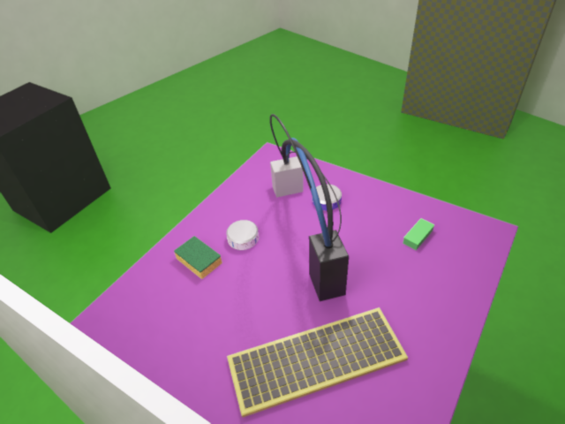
The camera sees the keyboard at <313, 360> at a depth of 901 mm.
The camera sees pixel <150, 218> at a depth of 2393 mm.
The camera sees the sponge at <198, 257> at a depth of 1100 mm.
The camera sees the can at <243, 235> at a depth of 1144 mm.
The camera sees the block at <418, 234> at a depth of 1131 mm.
The camera sees pixel <214, 251> at a depth of 1112 mm.
Between pixel <317, 205> and pixel <517, 62>, the one lying at greater depth is pixel <517, 62>.
